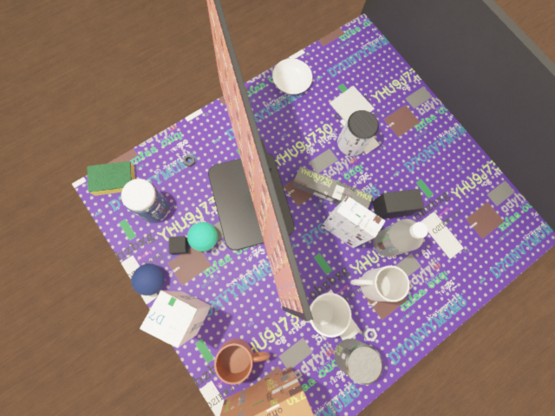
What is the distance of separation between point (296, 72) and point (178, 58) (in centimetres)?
122.5

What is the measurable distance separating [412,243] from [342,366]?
28.5 cm

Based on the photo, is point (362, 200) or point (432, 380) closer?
point (362, 200)

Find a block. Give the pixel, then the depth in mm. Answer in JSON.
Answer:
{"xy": [178, 245], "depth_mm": 795}

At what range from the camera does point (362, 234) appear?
0.734 meters

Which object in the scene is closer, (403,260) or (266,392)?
(266,392)

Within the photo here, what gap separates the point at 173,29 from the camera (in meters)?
1.975

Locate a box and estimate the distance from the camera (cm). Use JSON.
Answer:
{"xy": [329, 188], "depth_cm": 84.8}

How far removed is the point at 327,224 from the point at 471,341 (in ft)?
4.300

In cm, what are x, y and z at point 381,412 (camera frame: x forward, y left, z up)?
(157.5, -46.0, -90.6)

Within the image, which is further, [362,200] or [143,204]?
[362,200]

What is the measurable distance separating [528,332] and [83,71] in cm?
259.4

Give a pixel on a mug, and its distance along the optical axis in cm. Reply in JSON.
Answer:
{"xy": [236, 360], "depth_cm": 77.6}

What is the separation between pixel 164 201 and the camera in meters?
0.801

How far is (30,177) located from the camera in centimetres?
172.5

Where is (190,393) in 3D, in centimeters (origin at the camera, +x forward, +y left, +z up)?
(154.4, 37.9, -80.5)

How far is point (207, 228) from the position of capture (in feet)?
2.575

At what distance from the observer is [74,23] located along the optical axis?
1943mm

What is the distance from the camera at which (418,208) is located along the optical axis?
2.652 feet

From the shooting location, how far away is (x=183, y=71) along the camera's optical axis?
6.287 feet
